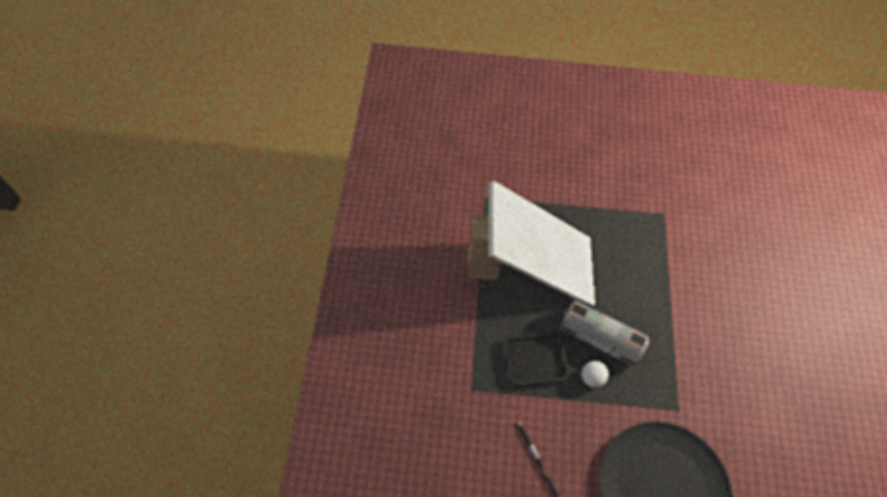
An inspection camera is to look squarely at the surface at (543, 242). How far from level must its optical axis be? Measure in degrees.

48

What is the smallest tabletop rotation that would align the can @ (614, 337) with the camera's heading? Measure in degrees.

65

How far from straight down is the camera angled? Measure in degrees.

28

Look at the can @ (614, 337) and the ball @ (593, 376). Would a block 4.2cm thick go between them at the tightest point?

No.

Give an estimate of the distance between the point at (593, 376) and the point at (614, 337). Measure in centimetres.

7.1

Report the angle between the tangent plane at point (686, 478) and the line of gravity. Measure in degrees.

90

